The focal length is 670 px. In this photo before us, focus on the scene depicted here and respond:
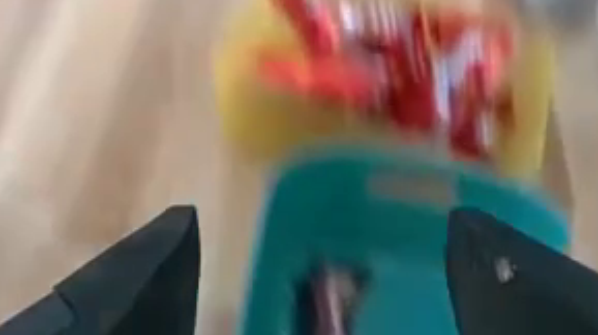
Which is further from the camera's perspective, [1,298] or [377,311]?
[377,311]

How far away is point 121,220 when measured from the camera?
0.369 m

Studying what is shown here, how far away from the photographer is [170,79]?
1.420 ft

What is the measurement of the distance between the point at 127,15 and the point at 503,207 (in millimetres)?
281

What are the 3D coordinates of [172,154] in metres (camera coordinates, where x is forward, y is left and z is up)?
(0.401, 0.076, 0.008)

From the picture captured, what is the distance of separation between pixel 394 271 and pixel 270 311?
0.252ft

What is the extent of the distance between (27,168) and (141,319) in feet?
1.098

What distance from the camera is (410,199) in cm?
34.3

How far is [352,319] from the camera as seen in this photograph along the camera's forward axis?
357 mm

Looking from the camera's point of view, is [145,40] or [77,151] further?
[145,40]

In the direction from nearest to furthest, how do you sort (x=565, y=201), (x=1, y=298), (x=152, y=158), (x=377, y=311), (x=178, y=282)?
1. (x=178, y=282)
2. (x=1, y=298)
3. (x=377, y=311)
4. (x=152, y=158)
5. (x=565, y=201)

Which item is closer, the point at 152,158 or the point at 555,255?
the point at 555,255

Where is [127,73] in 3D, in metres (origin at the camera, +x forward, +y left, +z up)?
(0.429, 0.112, 0.061)

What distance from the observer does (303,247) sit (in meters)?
0.361

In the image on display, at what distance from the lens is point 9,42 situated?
0.425 meters

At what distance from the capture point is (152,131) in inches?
16.00

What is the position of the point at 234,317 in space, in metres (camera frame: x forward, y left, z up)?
(0.351, 0.034, -0.077)

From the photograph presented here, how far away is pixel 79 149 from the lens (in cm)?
38.9

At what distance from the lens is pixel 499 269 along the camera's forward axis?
0.087 meters

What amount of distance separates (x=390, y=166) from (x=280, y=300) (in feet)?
0.299

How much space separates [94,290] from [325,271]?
0.291 metres

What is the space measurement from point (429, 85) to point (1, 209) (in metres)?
0.247

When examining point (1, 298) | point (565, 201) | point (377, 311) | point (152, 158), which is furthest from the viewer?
point (565, 201)
